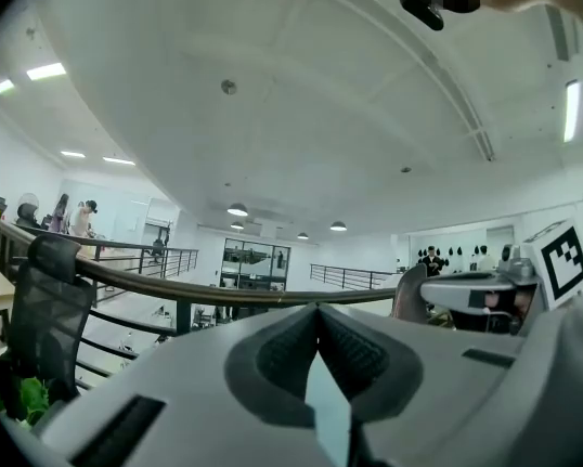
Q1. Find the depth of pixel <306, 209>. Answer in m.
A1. Pixel <306, 209> sits about 6.104 meters away.

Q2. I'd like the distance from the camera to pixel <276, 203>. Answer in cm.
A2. I'd say 584.9 centimeters.

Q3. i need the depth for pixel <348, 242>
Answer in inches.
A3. Somewhere near 245.7 inches.

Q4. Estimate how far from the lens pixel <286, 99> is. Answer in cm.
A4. Depth: 200.8 centimeters.

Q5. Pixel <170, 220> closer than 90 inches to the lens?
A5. No

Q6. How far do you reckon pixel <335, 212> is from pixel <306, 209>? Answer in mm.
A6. Roughly 1124 millimeters in a straight line.

